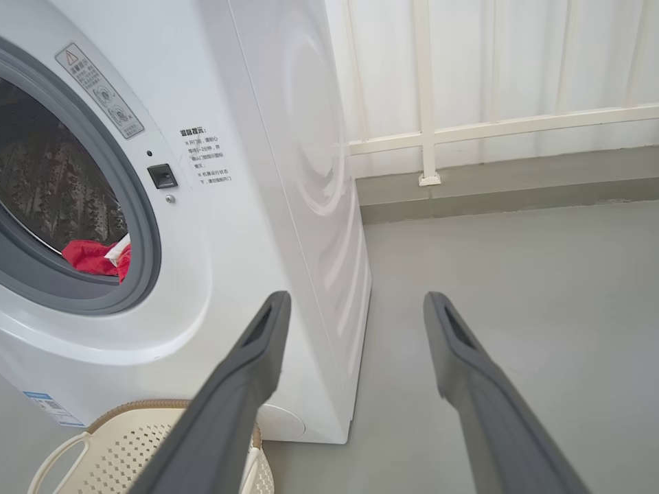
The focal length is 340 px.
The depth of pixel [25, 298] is 469 mm.
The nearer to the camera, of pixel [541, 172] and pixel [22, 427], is pixel [22, 427].
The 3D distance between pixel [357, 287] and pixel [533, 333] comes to 351 mm.
